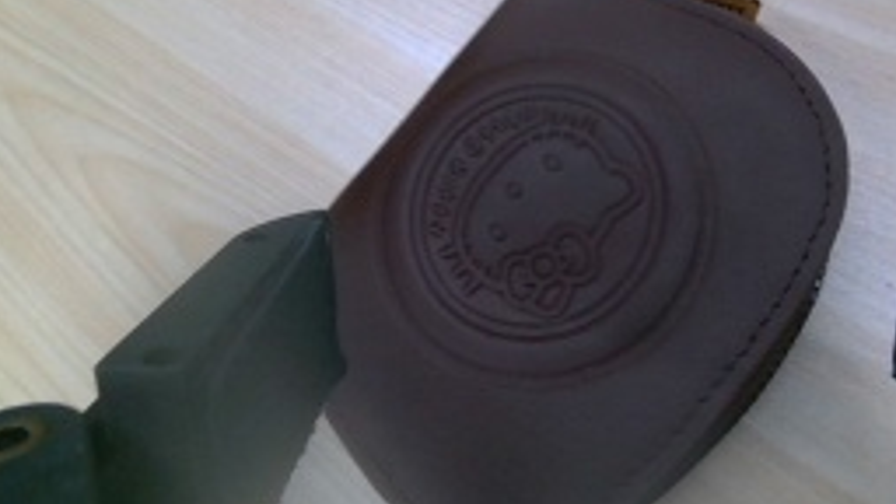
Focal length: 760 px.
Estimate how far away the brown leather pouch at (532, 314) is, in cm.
13.8
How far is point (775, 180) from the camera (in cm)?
13.2
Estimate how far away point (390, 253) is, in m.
0.147
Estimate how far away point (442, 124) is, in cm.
15.2
